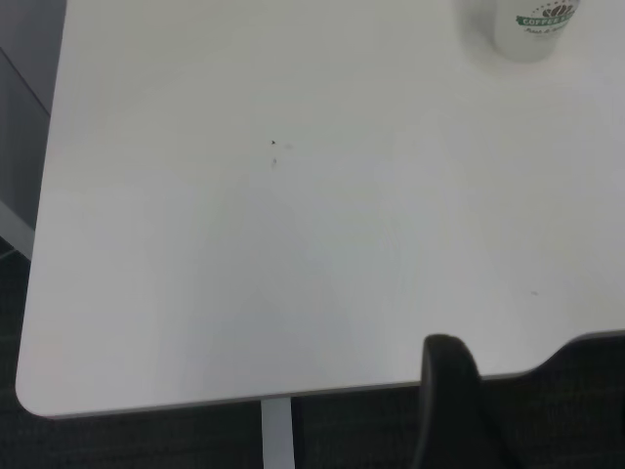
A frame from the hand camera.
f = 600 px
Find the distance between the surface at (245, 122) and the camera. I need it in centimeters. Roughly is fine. 58cm
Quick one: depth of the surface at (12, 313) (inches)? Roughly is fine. 57in
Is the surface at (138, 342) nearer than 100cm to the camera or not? Yes
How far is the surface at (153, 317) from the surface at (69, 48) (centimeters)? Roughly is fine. 32cm
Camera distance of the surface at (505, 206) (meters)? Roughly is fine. 0.53m
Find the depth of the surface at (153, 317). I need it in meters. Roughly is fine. 0.50m
